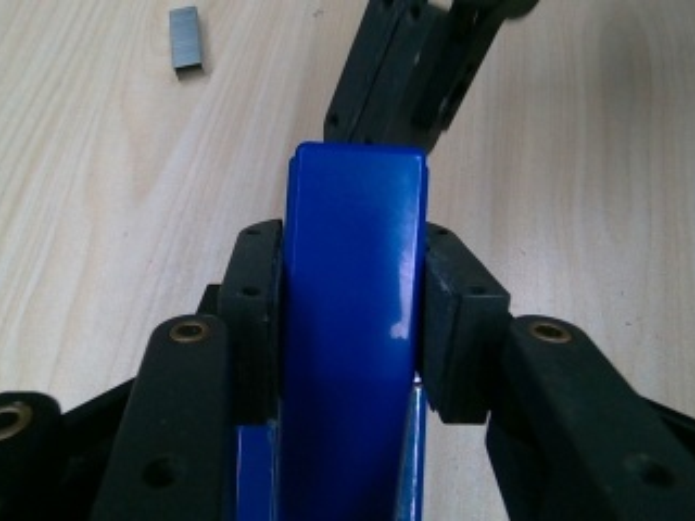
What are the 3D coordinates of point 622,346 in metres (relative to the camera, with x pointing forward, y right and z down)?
(0.158, 0.088, 0.028)

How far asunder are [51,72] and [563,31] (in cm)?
22.9

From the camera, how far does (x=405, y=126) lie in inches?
4.00

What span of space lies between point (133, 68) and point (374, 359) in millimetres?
194

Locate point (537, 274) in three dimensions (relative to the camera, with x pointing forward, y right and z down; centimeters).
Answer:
(16.8, 6.5, 0.5)

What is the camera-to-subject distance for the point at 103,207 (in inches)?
7.01

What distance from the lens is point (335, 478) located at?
7.9 centimetres

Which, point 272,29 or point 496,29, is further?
point 272,29

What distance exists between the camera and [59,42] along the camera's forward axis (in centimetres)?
21.2

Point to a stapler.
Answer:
[352,326]

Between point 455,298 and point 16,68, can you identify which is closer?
point 455,298

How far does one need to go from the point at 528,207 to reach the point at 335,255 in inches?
4.98

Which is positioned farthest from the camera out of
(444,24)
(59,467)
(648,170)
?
(648,170)

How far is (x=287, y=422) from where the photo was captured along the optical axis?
0.253ft

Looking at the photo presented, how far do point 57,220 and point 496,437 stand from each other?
175 millimetres

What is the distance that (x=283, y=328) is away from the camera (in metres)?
0.076

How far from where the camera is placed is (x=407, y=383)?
0.251 feet

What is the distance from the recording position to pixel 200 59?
0.655ft
